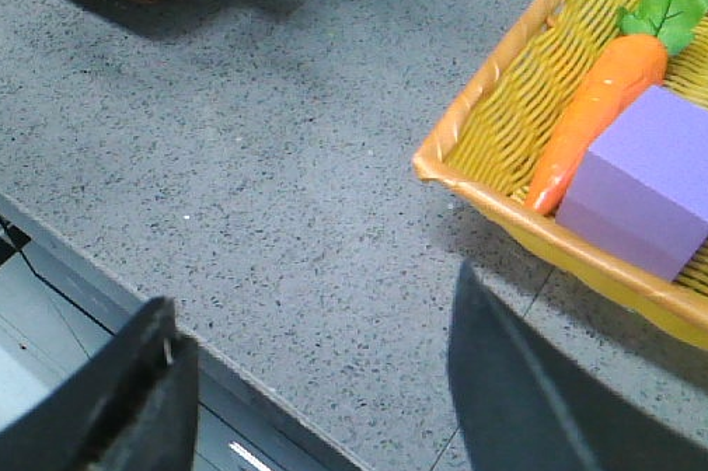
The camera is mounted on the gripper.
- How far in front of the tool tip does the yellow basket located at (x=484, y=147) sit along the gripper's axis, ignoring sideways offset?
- The yellow basket located at (x=484, y=147) is 23.2 centimeters ahead.
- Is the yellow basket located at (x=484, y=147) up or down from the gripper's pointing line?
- To aim directly at the yellow basket located at (x=484, y=147), the end effector must shift, in its own frame, down.
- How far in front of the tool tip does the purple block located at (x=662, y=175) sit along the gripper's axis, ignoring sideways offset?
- The purple block located at (x=662, y=175) is 18.4 centimeters ahead.
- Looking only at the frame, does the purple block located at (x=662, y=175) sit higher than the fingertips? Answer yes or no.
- Yes.
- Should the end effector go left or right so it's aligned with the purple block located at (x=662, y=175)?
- That's right.
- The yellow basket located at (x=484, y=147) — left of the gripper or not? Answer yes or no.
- no
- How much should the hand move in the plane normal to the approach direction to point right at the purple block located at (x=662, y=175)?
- The in-plane displacement from the gripper axis to the purple block located at (x=662, y=175) amounts to 15.2 centimeters to the right and 4.5 centimeters down.
